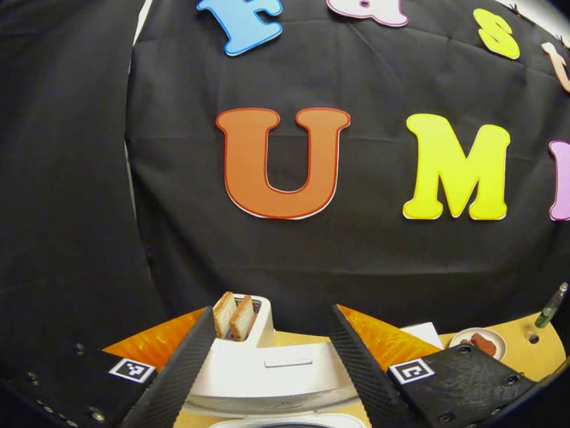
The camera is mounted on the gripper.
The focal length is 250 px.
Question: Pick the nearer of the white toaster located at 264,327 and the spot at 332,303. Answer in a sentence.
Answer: Of the white toaster located at 264,327 and the spot at 332,303, the lower depth value goes to the white toaster located at 264,327.

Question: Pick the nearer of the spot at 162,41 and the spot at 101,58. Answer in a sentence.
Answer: Of the spot at 162,41 and the spot at 101,58, the lower depth value goes to the spot at 101,58.

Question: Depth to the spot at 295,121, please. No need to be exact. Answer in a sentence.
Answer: Seen from the camera, the spot at 295,121 lies at a depth of 55 centimetres.

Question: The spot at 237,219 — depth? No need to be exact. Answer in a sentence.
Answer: The distance between the lens and the spot at 237,219 is 62 centimetres.

